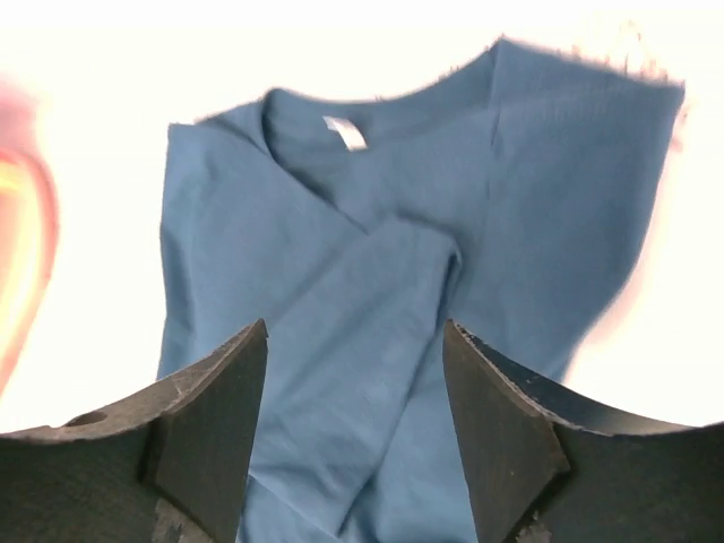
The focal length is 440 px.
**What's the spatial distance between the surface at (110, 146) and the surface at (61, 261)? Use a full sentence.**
The segment joining the surface at (110, 146) and the surface at (61, 261) has a length of 12.7 centimeters.

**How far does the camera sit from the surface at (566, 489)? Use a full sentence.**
From where the picture was taken, the surface at (566, 489) is about 6.2 centimeters away.

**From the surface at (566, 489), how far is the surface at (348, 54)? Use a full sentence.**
Going straight from the surface at (566, 489) to the surface at (348, 54) covers 24.6 centimeters.

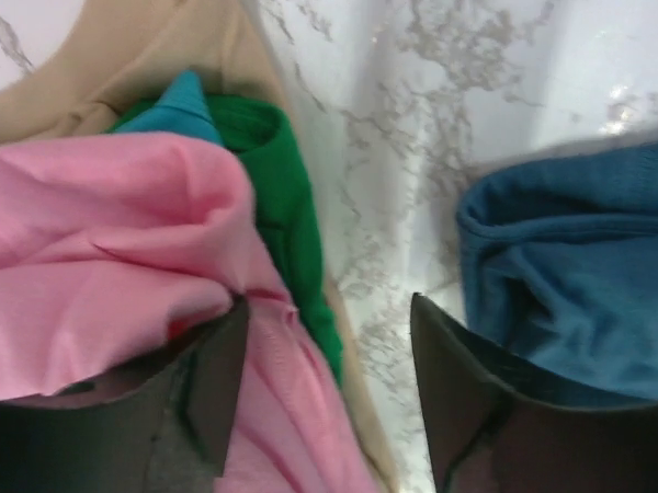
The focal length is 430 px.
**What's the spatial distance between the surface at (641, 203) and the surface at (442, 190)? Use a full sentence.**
The segment joining the surface at (641, 203) and the surface at (442, 190) has a length of 5.4 centimeters.

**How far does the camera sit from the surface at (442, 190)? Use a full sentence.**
From where the picture was taken, the surface at (442, 190) is about 13.9 centimeters away.

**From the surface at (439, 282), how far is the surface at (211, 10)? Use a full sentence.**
Going straight from the surface at (439, 282) to the surface at (211, 10) covers 11.4 centimeters.

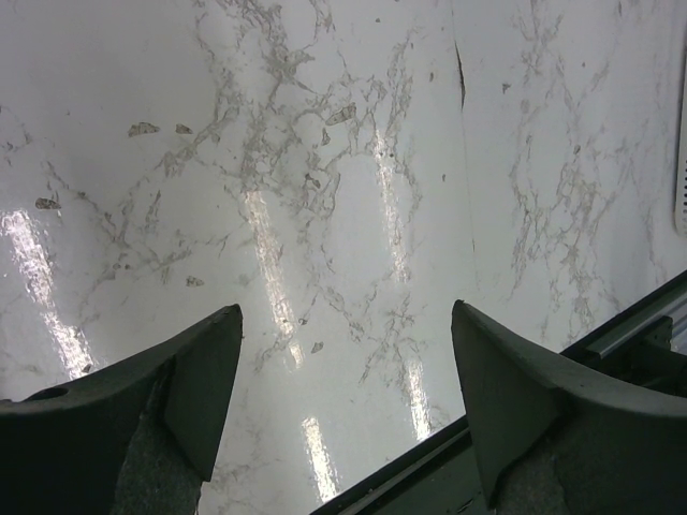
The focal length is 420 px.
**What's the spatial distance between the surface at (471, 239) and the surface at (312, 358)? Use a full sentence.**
The segment joining the surface at (471, 239) and the surface at (312, 358) has a length of 17.7 centimeters.

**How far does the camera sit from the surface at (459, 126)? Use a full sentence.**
From where the picture was taken, the surface at (459, 126) is about 34.6 centimeters away.

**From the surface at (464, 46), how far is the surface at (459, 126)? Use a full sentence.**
Going straight from the surface at (464, 46) to the surface at (459, 126) covers 6.1 centimeters.

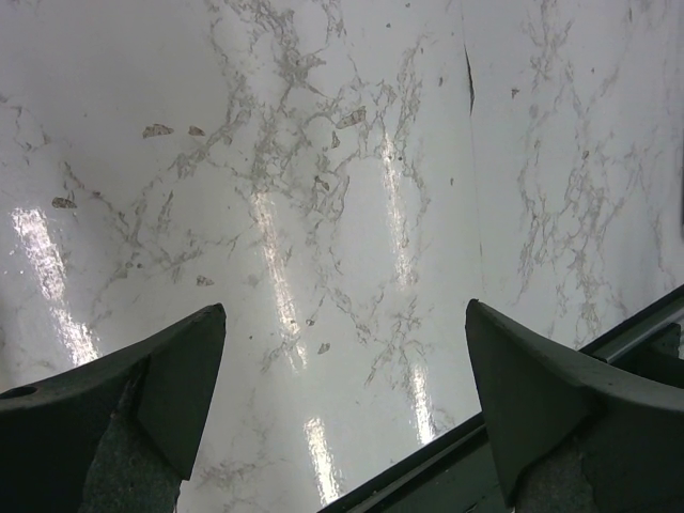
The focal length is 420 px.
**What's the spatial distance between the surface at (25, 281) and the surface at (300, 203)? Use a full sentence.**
The segment joining the surface at (25, 281) and the surface at (300, 203) has a length of 16.0 centimeters.

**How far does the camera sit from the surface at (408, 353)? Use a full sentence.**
From where the picture was taken, the surface at (408, 353) is about 35.9 centimeters away.

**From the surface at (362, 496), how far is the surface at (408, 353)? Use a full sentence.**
Going straight from the surface at (362, 496) to the surface at (408, 353) covers 13.3 centimeters.

